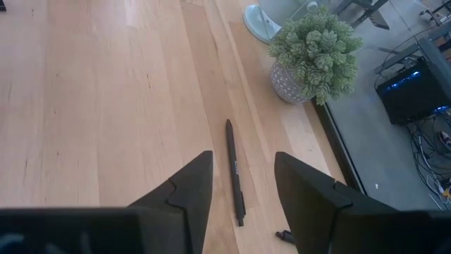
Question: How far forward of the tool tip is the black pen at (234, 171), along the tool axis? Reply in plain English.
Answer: Only counting the approach direction, the black pen at (234, 171) is forward of the fingertip plane by 16.6 cm.

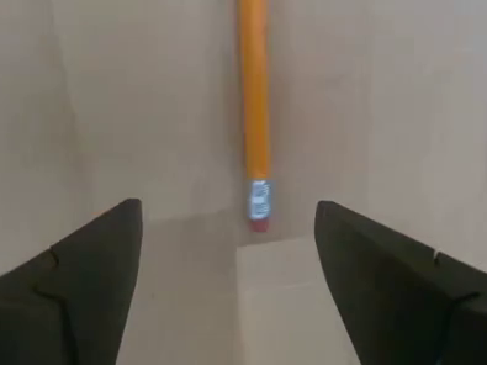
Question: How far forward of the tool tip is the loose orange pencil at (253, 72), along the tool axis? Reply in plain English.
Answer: Only counting the approach direction, the loose orange pencil at (253, 72) is forward of the fingertip plane by 2.3 cm.

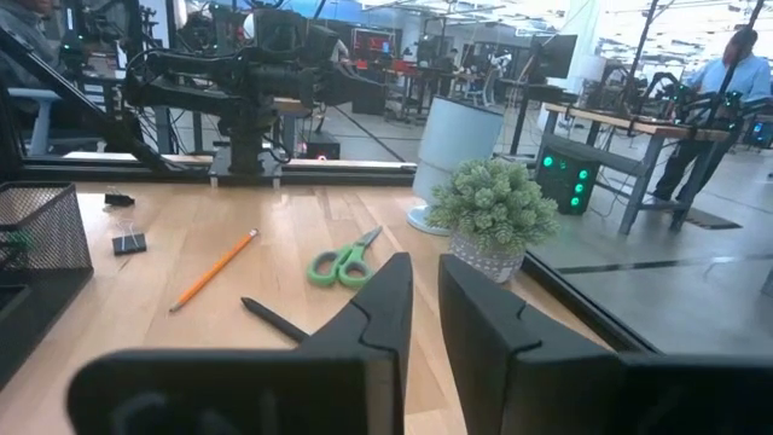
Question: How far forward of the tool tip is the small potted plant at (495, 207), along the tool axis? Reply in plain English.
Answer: Only counting the approach direction, the small potted plant at (495, 207) is forward of the fingertip plane by 30.9 cm.

